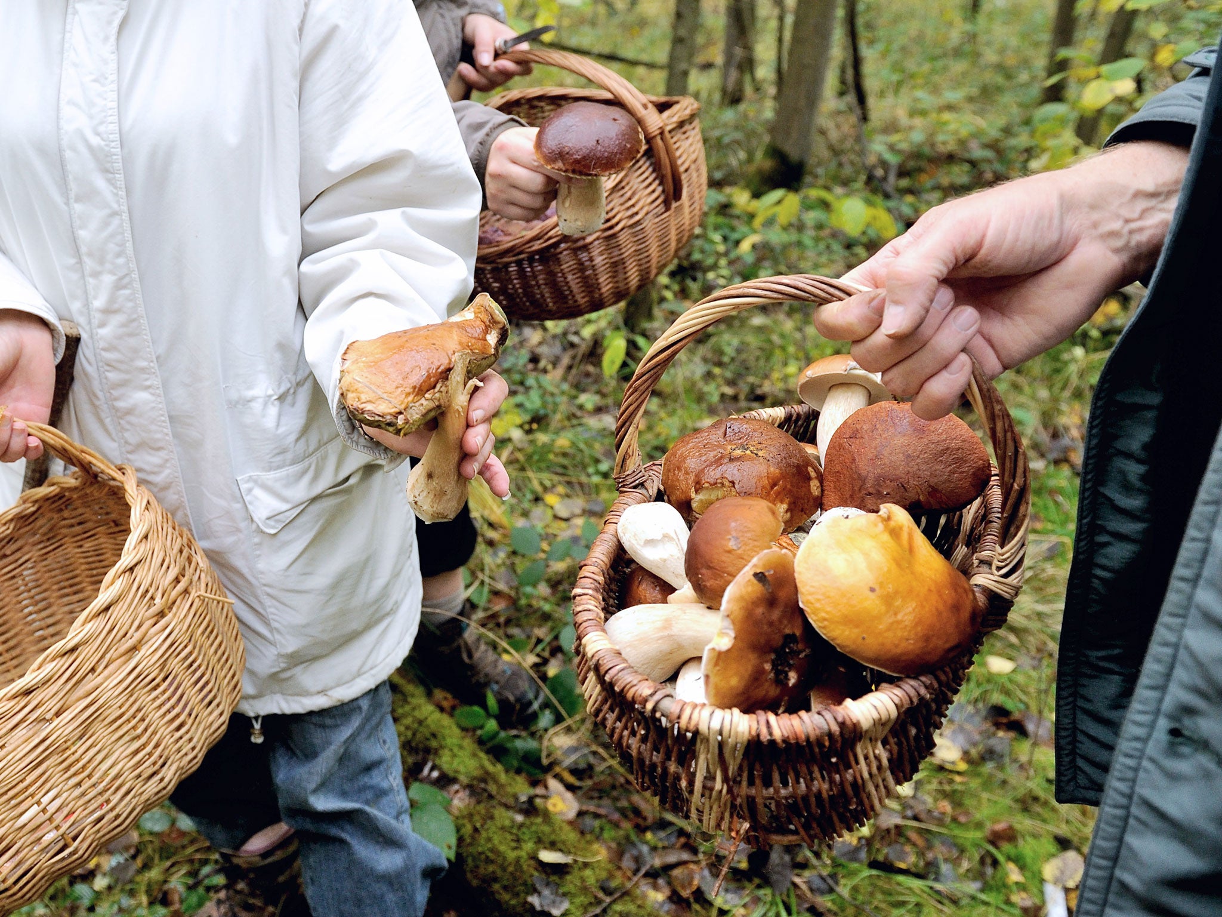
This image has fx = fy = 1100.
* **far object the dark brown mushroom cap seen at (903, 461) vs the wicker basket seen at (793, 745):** the dark brown mushroom cap
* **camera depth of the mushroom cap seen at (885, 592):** 57.0 cm
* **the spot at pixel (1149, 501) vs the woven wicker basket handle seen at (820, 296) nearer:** the spot at pixel (1149, 501)
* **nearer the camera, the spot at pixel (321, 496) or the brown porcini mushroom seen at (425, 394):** the brown porcini mushroom seen at (425, 394)
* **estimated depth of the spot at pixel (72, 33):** 65.6 cm
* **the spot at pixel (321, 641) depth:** 81.2 cm
